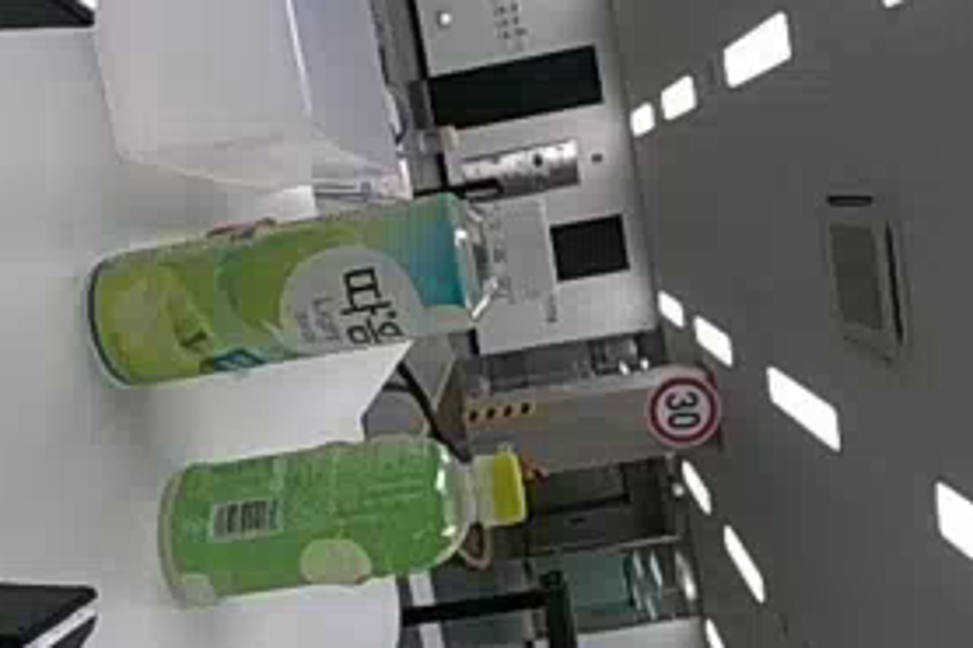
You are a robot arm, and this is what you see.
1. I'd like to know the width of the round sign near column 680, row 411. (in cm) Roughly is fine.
Around 45 cm.
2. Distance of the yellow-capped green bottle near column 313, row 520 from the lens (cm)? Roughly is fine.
Around 35 cm.
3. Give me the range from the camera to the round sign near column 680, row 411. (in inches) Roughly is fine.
Around 189 in.
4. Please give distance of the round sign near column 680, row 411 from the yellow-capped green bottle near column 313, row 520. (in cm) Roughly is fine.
Around 472 cm.
